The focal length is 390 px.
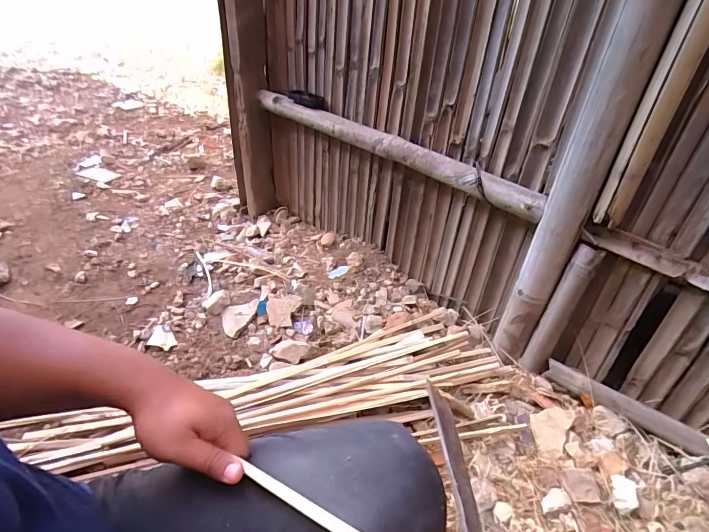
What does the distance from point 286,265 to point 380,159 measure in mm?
406

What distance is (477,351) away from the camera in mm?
910

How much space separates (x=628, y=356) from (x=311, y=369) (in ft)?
2.25

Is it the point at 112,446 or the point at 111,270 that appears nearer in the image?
the point at 112,446

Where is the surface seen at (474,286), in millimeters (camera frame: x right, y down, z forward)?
(309, 54, 1012)

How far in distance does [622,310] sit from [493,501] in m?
0.45

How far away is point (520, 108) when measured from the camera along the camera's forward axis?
30.99 inches

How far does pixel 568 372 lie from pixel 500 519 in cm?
33.1

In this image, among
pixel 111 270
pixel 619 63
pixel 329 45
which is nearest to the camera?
pixel 619 63

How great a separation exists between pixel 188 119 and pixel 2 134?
84.2 cm

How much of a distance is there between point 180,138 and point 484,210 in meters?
1.63

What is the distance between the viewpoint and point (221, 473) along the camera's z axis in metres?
0.34

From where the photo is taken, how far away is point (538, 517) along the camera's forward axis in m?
0.70

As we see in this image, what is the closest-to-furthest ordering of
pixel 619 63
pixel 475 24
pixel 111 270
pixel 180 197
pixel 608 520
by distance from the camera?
pixel 619 63
pixel 608 520
pixel 475 24
pixel 111 270
pixel 180 197

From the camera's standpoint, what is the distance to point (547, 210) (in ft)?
2.44

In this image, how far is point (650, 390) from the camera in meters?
0.80

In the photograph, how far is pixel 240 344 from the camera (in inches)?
38.48

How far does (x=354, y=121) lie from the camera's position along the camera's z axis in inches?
41.31

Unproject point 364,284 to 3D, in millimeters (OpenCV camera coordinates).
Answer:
(28, 51, 1087)

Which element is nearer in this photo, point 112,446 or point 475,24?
point 112,446

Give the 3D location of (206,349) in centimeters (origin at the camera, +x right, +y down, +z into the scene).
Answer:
(-36.4, 20.5, 96.4)

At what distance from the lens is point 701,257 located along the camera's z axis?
2.223 feet

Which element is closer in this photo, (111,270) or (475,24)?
(475,24)
